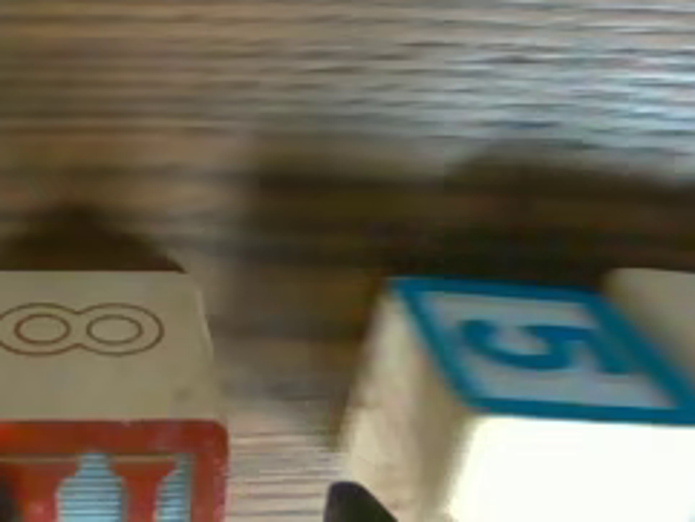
What is the true 3D distance from the spot at pixel x=618, y=269 to the spot at pixel x=439, y=445? around 4.3 cm
The spot at pixel x=618, y=269 vs the spot at pixel x=439, y=445: is the first one nearer the camera? no
The spot at pixel x=327, y=425 — depth? around 13.5 cm
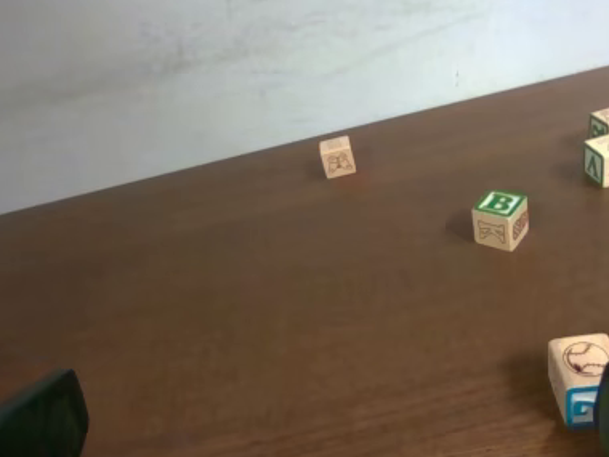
What is the true 3D distance from the spot at pixel x=548, y=319 to the spot at pixel x=497, y=319? around 3.0 cm
The spot at pixel x=497, y=319 vs the spot at pixel x=568, y=106: is the first one nearer the camera? yes
The spot at pixel x=548, y=319 — depth? around 30.6 cm
